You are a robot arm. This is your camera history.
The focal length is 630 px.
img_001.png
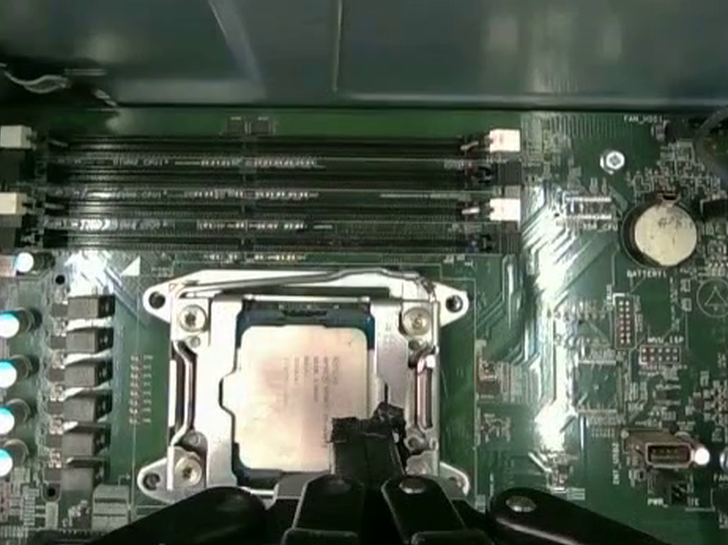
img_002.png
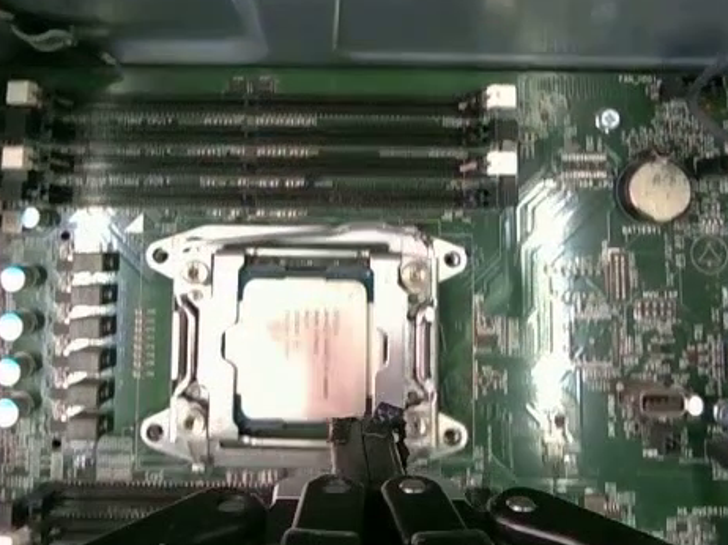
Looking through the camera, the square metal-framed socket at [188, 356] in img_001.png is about 0.195 m away.
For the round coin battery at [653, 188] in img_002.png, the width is 0.023 m.
